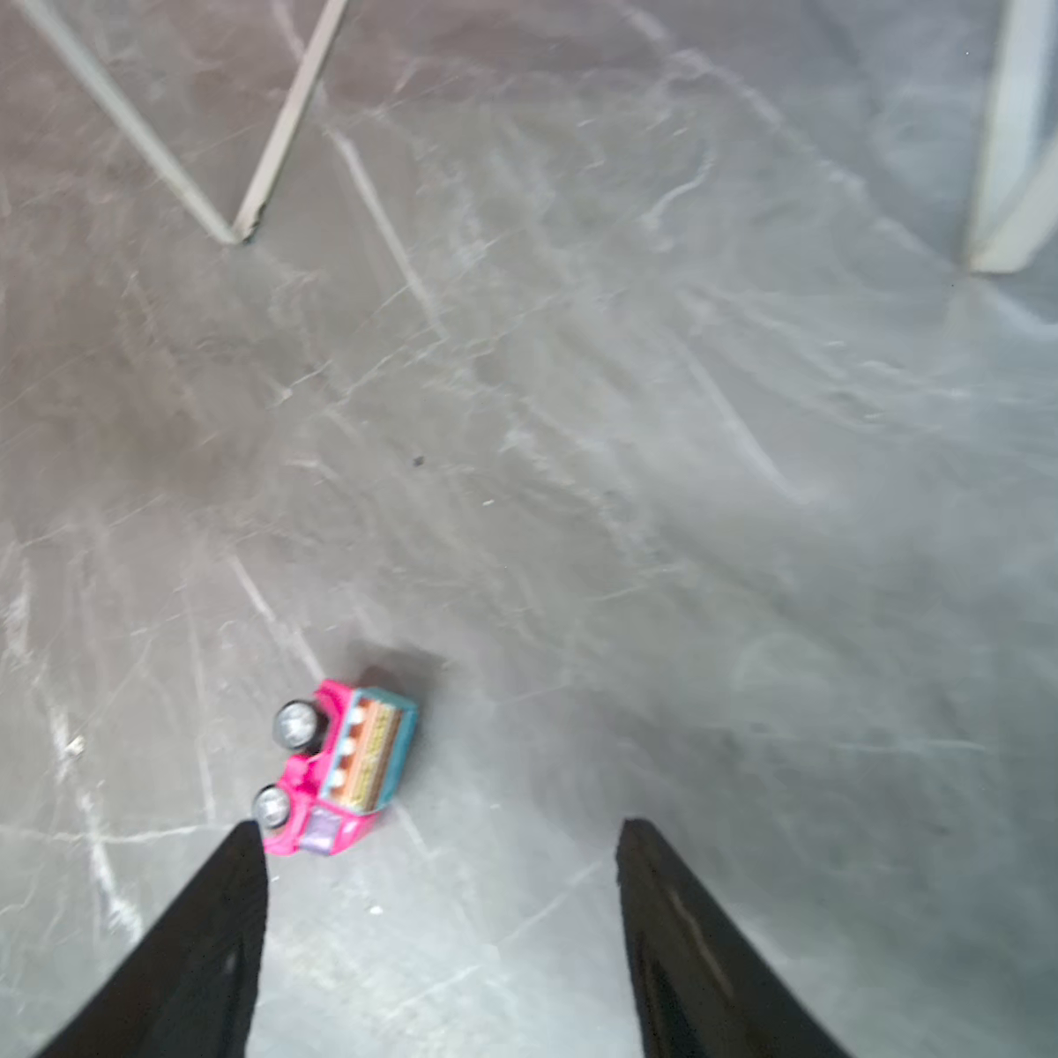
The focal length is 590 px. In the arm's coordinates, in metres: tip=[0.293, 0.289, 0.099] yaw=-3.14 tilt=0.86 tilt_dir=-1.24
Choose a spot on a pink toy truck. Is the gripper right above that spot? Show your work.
Pink toy truck: at (347, 733)
Spot straight below the gripper: (540, 794)
Error right in the picture ≈ -0.050 m
Error up in the picture ≈ 0.016 m
Picture right, in the arm's axes = (cos(yaw), sin(yaw)) = (cos(-3.14), sin(-3.14)) = (-1.000, -0.002)
Picture up, in the arm's axes = (-sin(yaw), cos(yaw)) = (0.002, -1.000)
Move = error right × picture right + error up × picture up = -0.050 × (-1.000, -0.002) + 0.016 × (0.002, -1.000) = (0.050, -0.016) m
Goal = tip + move = (0.293, 0.289) + (0.050, -0.016) = (0.343, 0.273) m
Length of the move = √(0.050² + (-0.016)²) = 0.052 m
Lined up (within 0.02 m)? 0.052 ≥ 0.02, so no
